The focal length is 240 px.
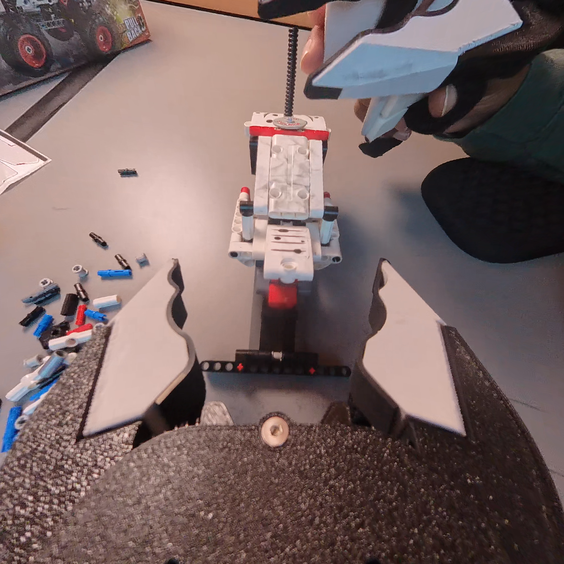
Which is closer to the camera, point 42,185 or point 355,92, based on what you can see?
point 355,92

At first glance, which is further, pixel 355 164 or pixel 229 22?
pixel 229 22

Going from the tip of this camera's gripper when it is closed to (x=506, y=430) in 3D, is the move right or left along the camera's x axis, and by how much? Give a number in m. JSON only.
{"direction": "right", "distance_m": 0.053}

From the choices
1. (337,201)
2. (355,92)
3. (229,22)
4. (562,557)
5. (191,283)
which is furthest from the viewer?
(229,22)

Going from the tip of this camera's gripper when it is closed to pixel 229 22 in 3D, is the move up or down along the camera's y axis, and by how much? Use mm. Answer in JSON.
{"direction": "up", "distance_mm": 423}

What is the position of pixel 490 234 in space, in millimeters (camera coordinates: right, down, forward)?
(190, -43, 215)

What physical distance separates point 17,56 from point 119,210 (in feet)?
0.800

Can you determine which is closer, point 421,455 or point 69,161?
point 421,455

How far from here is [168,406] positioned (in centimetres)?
6.2

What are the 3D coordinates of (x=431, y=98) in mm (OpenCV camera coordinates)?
(80, -99, 127)

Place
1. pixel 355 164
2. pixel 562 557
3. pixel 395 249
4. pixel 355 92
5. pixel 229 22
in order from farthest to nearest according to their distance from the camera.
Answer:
pixel 229 22 > pixel 355 164 > pixel 395 249 > pixel 355 92 > pixel 562 557

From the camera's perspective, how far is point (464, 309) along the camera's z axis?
0.203 metres

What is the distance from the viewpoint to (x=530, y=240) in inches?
8.48

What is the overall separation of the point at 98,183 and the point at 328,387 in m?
0.284

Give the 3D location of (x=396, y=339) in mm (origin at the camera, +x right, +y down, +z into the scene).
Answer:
(39, 19, 80)

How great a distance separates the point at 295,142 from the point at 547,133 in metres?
0.207

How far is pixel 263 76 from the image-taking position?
0.338 meters

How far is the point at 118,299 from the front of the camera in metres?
0.183

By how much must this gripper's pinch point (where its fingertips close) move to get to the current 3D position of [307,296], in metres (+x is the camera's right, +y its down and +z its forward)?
(0.021, 0.027, 0.047)

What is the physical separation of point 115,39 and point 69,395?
47.8 centimetres

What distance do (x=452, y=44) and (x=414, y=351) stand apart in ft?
0.413

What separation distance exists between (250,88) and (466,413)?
407mm

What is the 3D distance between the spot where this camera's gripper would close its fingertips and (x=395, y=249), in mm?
131

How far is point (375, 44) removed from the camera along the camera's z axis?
9.3 cm

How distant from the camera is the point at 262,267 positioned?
165 millimetres

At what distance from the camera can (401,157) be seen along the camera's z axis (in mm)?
282

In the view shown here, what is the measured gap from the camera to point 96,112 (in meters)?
0.280
